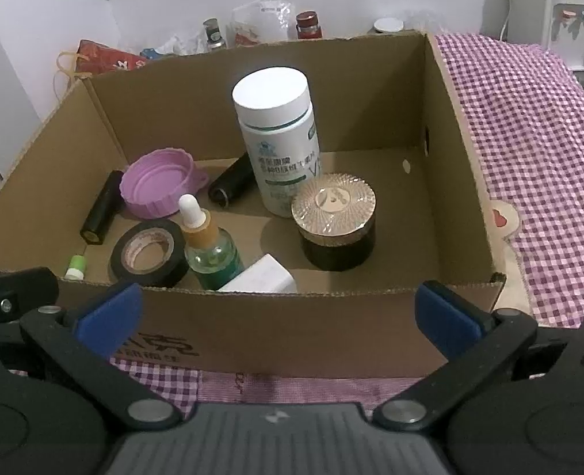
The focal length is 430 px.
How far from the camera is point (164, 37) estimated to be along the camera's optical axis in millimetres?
1311

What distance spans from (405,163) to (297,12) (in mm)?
1116

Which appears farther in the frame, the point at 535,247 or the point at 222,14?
the point at 222,14

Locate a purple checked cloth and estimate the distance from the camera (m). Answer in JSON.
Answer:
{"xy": [559, 153], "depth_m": 0.324}

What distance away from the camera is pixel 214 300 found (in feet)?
0.663

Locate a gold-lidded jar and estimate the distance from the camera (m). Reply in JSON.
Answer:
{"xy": [335, 217], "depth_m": 0.290}

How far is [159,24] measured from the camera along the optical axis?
127.6 cm

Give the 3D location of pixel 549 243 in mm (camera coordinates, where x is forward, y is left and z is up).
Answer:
(278, -189, -9)

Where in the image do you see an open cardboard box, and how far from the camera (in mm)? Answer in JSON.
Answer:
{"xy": [461, 176], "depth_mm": 220}

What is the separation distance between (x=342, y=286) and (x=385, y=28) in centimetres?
120.4

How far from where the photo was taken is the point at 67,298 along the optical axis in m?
0.211

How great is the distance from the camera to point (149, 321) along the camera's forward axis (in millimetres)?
230

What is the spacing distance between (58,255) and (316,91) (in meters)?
0.264

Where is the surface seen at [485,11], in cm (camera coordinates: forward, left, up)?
(120.7, -66.3, 74.2)

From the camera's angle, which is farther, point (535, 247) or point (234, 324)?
point (535, 247)

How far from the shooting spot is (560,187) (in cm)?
30.4

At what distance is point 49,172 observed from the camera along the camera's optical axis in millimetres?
321

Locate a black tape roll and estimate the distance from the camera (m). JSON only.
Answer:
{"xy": [151, 254], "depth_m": 0.345}

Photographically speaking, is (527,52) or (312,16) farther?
(312,16)

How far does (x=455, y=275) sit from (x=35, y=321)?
219 mm

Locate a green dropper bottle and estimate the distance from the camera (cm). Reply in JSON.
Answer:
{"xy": [209, 248], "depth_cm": 26.1}

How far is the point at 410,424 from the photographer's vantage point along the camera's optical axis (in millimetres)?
57

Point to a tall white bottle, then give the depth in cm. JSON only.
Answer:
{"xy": [277, 136], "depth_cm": 28.6}
